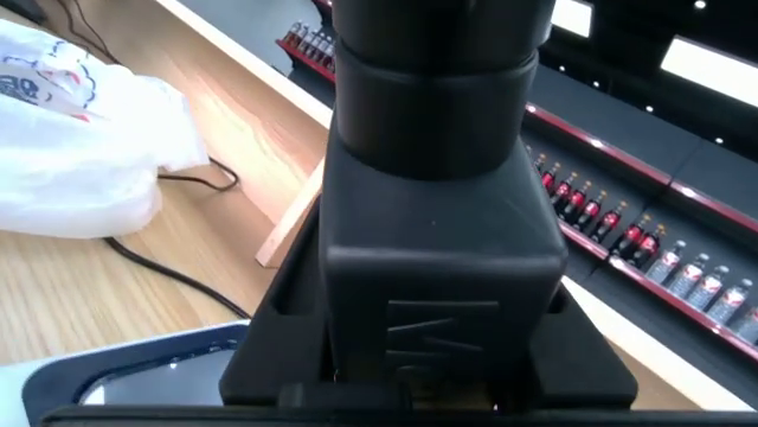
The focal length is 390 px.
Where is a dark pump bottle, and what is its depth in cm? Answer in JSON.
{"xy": [609, 221], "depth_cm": 156.5}
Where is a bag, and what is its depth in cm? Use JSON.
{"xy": [69, 155], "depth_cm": 21.8}
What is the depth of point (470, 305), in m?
0.062
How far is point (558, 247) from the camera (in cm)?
5.9
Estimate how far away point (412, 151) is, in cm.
6.4
